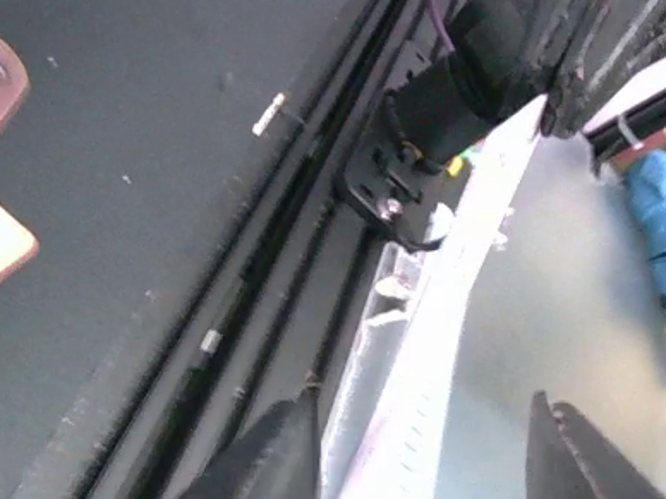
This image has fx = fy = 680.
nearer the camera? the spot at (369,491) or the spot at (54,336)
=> the spot at (54,336)
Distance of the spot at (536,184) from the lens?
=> 60 cm
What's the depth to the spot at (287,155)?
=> 39 cm
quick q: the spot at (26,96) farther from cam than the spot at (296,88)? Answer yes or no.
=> no
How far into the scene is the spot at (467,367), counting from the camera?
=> 41 cm
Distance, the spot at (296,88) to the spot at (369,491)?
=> 24 cm
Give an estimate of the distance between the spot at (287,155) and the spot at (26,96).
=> 14 cm
